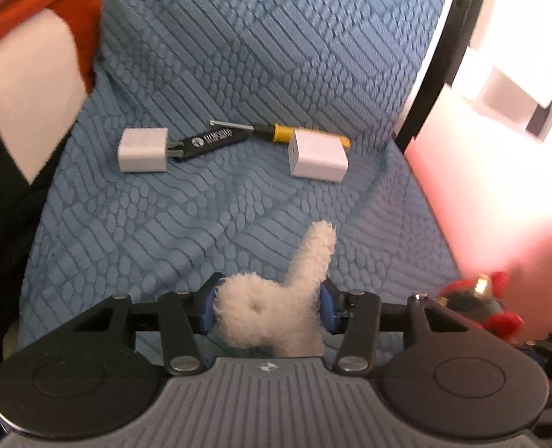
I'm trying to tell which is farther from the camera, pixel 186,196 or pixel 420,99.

pixel 420,99

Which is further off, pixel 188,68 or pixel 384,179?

pixel 384,179

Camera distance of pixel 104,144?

0.218 m

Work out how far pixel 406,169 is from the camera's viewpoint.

0.320 m

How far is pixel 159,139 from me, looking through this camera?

0.230 m

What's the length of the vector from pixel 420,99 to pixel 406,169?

0.099 m

